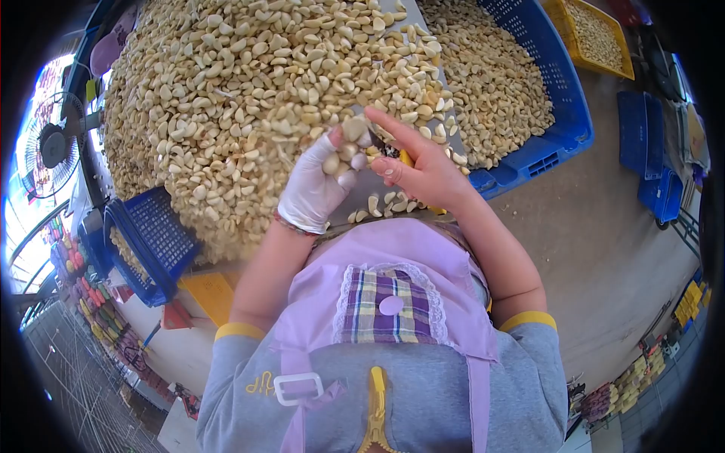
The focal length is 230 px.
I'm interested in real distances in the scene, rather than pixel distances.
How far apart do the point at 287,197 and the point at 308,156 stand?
58 mm

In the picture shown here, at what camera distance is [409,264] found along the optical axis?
9.89 inches

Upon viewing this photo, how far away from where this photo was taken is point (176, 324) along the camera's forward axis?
1953 mm

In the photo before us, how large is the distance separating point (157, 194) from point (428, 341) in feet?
1.830

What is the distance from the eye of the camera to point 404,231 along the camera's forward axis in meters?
0.280

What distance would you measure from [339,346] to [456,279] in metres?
0.150

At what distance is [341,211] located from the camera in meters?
0.442

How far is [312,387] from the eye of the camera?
0.156m

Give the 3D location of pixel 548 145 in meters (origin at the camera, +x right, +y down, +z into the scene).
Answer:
(0.435, -0.198, 0.389)

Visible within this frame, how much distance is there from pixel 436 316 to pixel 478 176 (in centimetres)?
40.9

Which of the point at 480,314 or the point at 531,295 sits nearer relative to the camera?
the point at 480,314

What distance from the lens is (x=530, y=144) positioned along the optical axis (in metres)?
0.445

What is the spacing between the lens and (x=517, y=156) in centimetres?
44.2

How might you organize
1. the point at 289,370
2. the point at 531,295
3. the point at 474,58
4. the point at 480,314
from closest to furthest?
the point at 289,370 → the point at 480,314 → the point at 531,295 → the point at 474,58

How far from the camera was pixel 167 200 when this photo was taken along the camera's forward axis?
361 mm

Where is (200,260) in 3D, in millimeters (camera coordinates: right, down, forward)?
(-424, 80, 493)

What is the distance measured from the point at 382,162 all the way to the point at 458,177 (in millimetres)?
85

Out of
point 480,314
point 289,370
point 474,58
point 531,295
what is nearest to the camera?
point 289,370

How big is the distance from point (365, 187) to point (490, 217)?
0.783 feet

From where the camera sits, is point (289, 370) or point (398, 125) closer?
point (289, 370)

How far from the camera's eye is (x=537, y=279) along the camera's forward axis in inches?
10.45

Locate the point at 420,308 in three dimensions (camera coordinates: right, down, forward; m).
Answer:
(0.047, 0.065, 0.180)
